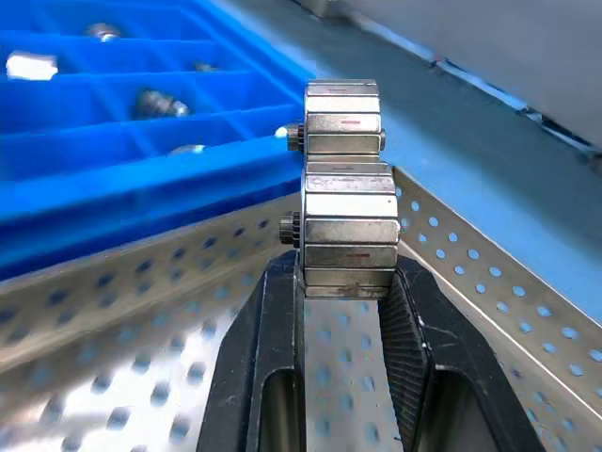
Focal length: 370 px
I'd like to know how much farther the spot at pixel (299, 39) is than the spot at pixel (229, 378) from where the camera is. 43.9 cm
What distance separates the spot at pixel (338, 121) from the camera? 9.9 cm
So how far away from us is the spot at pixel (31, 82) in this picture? 18.6 cm
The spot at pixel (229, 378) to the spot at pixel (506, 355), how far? 18.5 cm
